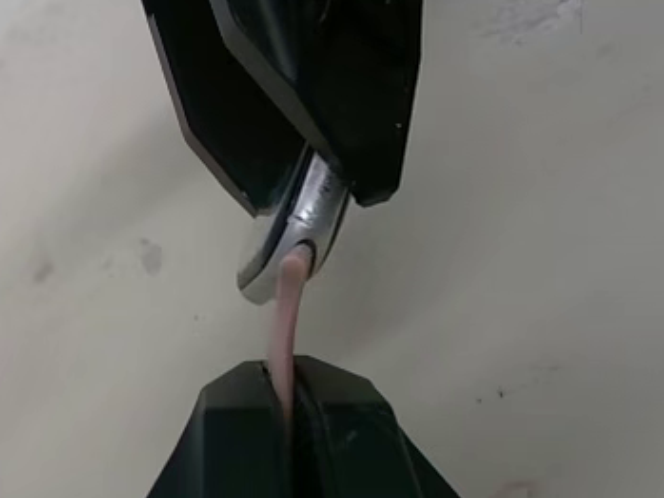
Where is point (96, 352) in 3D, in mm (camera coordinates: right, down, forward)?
(-75, 33, 230)

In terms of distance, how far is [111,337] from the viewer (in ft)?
0.756

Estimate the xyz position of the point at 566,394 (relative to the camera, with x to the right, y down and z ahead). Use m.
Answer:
(0.046, 0.029, 0.156)

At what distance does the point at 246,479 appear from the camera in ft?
0.215

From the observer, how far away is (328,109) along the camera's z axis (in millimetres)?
94

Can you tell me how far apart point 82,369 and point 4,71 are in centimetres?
23.8

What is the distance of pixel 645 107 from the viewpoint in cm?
19.0

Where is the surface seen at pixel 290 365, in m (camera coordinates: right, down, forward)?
(-0.005, 0.013, 0.085)

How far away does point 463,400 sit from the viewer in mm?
165

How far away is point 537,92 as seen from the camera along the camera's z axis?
20.9cm

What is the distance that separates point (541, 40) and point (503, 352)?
0.097m

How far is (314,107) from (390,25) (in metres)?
0.015

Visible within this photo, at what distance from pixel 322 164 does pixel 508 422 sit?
0.268 ft

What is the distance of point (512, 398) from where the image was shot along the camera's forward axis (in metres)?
0.160

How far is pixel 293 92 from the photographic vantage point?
0.092 m

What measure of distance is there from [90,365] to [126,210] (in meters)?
0.065

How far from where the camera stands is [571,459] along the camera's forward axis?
0.148 metres
